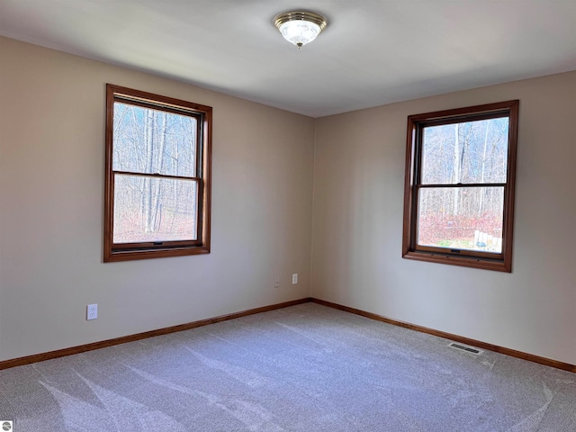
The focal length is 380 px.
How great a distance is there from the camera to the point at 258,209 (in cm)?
447

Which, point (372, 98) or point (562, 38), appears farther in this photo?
point (372, 98)

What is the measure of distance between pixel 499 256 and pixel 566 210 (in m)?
0.67

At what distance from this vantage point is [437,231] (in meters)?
3.97

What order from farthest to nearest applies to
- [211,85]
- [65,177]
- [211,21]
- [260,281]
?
[260,281]
[211,85]
[65,177]
[211,21]

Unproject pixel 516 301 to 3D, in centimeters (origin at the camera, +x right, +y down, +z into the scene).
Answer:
(200, 75, 336)

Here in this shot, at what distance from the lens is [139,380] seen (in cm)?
270

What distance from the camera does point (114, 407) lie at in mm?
2338

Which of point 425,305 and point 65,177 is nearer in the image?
point 65,177

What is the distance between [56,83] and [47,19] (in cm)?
62

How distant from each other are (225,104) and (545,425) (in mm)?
3760

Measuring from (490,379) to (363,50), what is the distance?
2652 mm

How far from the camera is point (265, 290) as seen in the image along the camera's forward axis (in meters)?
4.57

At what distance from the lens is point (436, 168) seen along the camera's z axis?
13.0ft

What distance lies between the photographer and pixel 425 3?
2139 millimetres

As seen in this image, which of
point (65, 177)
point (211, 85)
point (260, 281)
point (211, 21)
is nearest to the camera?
point (211, 21)

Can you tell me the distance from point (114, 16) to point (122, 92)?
1.00 meters

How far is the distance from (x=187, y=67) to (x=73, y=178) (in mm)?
1328

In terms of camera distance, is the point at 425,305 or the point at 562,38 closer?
the point at 562,38

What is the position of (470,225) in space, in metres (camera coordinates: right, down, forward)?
(1.77, 0.09, 3.72)

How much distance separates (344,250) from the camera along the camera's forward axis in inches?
186

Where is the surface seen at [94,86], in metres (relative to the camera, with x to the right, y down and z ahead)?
(-1.61, -1.08, 3.19)

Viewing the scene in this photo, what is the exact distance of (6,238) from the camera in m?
2.79
